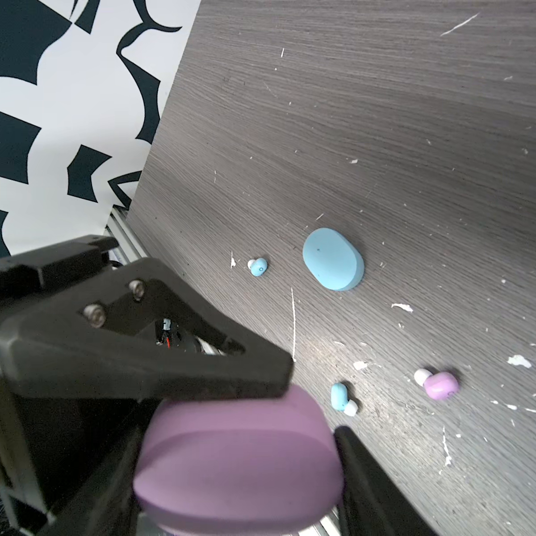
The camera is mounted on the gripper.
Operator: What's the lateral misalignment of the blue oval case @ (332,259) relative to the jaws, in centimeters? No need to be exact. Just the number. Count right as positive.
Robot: +8
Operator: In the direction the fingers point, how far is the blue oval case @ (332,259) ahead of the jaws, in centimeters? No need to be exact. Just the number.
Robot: 18
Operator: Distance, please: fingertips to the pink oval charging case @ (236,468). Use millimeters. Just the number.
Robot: 17
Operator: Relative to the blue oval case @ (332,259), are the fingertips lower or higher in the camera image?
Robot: lower
